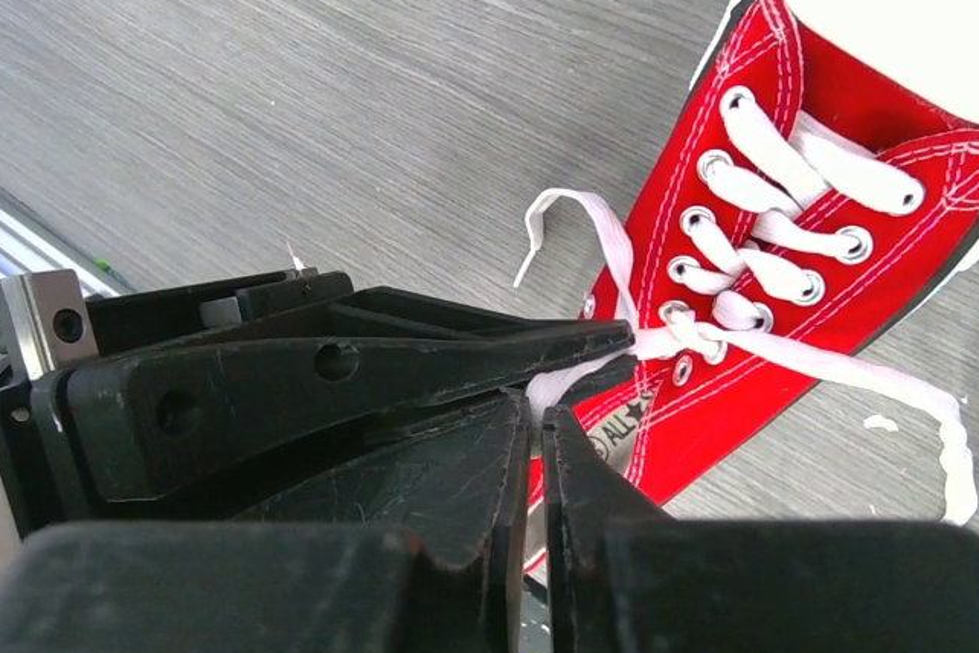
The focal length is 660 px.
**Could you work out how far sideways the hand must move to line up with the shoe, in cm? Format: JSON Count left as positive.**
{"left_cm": -8.2}

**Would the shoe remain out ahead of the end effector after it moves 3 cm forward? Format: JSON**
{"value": true}

